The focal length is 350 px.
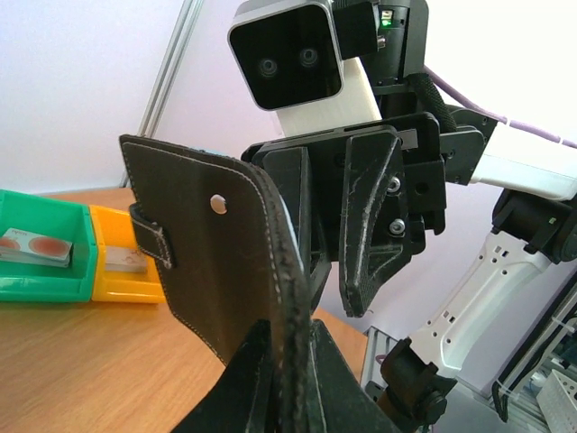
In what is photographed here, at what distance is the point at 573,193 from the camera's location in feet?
1.233

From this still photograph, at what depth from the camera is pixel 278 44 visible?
0.147m

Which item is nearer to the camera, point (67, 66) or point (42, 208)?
point (42, 208)

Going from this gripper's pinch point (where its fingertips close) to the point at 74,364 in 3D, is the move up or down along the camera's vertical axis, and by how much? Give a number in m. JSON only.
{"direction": "down", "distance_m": 0.140}

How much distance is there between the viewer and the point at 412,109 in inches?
9.73

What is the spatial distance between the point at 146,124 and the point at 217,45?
0.873 feet

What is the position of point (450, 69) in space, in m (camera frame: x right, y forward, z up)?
(0.323, 0.686, 0.282)

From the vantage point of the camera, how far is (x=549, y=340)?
0.686 meters

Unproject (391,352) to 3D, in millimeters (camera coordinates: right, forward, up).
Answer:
(150, 497, -195)

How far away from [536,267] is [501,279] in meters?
0.039

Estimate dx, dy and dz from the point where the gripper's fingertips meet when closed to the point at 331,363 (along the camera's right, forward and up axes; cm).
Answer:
(0.8, -2.7, 0.5)

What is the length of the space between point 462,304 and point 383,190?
38.0cm

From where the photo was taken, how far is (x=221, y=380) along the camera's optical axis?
63 millimetres

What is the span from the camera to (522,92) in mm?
657

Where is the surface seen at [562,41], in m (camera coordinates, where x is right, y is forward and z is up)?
(0.496, 0.628, 0.308)

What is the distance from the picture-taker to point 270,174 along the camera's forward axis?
0.160 m

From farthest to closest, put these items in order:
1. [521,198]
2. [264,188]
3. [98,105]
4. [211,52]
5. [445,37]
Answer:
[211,52], [98,105], [445,37], [521,198], [264,188]

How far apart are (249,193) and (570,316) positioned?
820 mm

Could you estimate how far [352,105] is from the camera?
0.174 m

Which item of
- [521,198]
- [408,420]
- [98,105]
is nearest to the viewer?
[521,198]

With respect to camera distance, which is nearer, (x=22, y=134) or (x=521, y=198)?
(x=521, y=198)

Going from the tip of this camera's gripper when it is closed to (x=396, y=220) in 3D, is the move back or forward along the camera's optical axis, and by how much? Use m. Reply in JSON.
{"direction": "forward", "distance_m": 0.067}

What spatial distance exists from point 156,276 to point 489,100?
0.698 meters

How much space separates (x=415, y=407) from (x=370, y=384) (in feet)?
0.528

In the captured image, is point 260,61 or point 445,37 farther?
point 445,37

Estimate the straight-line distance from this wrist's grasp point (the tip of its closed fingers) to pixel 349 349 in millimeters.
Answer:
653

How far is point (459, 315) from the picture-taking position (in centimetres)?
44.5
